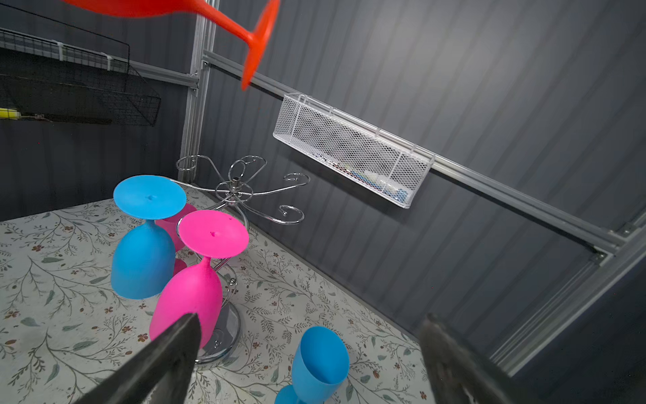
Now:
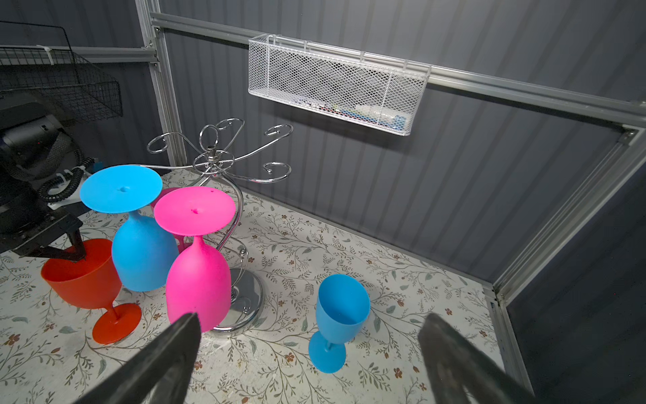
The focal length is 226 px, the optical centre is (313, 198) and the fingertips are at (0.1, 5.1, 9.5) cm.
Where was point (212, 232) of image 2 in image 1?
[224, 257]
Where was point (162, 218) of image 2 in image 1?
[184, 233]
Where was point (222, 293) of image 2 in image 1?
[210, 318]
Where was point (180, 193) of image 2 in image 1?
[204, 214]
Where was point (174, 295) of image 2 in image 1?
[165, 309]
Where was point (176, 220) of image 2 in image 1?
[196, 238]
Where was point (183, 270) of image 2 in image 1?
[182, 287]
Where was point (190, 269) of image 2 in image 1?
[188, 287]
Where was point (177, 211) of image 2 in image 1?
[198, 230]
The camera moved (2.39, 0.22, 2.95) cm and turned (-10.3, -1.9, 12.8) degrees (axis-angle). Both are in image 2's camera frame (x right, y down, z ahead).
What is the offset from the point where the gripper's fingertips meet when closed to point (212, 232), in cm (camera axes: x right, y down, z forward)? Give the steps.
In image 1: (224, 257)
Lens distortion: small
Without the rotation = (224, 257) rotated by (10.3, 1.9, -12.8) degrees = (246, 231)
Shift in x = 246 - 212 = 34 px
Pixels from centre = 246 - 313 = -67 px
Depth = (focal length * move right - pixels from centre * move ahead) / shift = (226 * 2.39 - (-67) * 2.95) / 34 = (540.14 - (-197.65)) / 34 = 737.79 / 34 = 21.7 cm
Right of the camera ~ -9.7 cm
Down from the camera ~ 3.0 cm
From the fingertips = (right, down, depth) - fingertips = (-9.7, 3.0, 21.7) - (0.1, 5.1, 9.5) = (-9.8, -2.1, 12.2) cm
Between the fingers? no
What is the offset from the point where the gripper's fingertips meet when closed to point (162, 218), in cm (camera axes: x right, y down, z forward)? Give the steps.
In image 1: (184, 233)
Lens distortion: small
Without the rotation = (184, 233) rotated by (10.3, 1.9, -12.8) degrees = (202, 218)
Shift in x = 202 - 162 = 40 px
Pixels from centre = 202 - 313 = -111 px
Depth = (focal length * move right - pixels from centre * move ahead) / shift = (226 * 2.39 - (-111) * 2.95) / 40 = (540.14 - (-327.45)) / 40 = 867.59 / 40 = 21.7 cm
Right of the camera = (x - centre x) * depth / focal length = (162 - 313) * 21.7 / 226 = -14.5 cm
Down from the camera = (y - centre y) * depth / focal length = (218 - 198) * 21.7 / 226 = 1.9 cm
From the fingertips = (right, down, depth) - fingertips = (-14.5, 1.9, 21.7) - (0.1, 5.1, 9.5) = (-14.6, -3.2, 12.2) cm
Between the fingers? no
